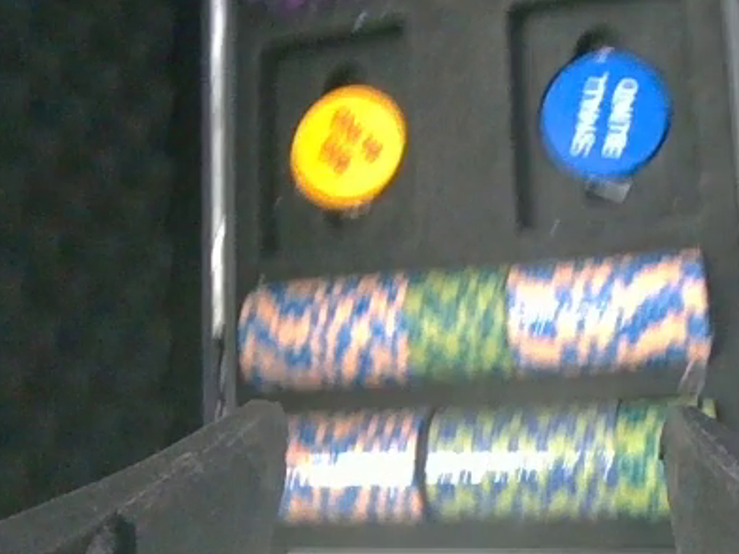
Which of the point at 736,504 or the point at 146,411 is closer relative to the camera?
the point at 736,504

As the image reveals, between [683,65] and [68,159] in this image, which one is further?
[68,159]

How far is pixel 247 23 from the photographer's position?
0.361 metres

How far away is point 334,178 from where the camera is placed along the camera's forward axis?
1.139 feet

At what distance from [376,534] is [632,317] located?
0.408ft

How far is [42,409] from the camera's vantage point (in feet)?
0.975

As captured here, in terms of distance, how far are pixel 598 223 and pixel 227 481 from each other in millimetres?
210

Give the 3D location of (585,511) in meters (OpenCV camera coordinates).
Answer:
(0.074, 0.080, 0.268)

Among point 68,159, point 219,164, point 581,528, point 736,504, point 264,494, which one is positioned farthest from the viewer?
point 219,164

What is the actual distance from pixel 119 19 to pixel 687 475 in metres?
0.299

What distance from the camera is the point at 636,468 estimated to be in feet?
0.844

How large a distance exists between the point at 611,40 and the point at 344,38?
0.110m

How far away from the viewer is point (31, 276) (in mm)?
301

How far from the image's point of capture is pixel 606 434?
265mm

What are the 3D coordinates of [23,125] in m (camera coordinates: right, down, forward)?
(-0.117, -0.052, 0.308)

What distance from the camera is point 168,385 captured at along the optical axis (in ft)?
1.108

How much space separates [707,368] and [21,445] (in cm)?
23.2

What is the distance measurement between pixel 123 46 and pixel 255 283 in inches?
4.20

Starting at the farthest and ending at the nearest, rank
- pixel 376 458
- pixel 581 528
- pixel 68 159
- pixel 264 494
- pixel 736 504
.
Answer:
pixel 68 159
pixel 376 458
pixel 581 528
pixel 264 494
pixel 736 504

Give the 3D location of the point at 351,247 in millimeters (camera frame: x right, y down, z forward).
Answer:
(-6, -11, 339)

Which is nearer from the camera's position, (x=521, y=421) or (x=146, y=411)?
(x=521, y=421)

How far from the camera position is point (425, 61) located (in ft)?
1.066

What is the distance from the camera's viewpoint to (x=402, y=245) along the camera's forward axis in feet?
1.042
